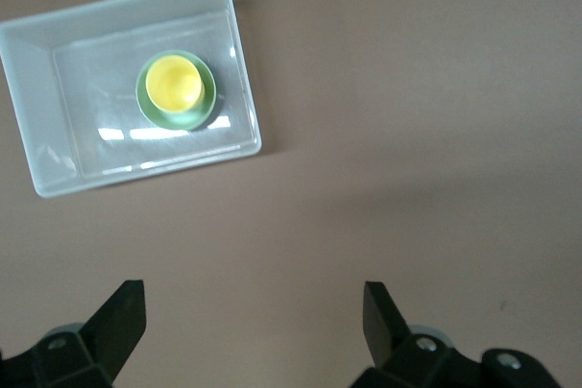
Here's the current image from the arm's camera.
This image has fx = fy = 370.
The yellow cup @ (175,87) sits 0.431 meters from the gripper's fingertips.
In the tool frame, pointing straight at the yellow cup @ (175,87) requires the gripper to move up.
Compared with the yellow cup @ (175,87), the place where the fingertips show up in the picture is lower.
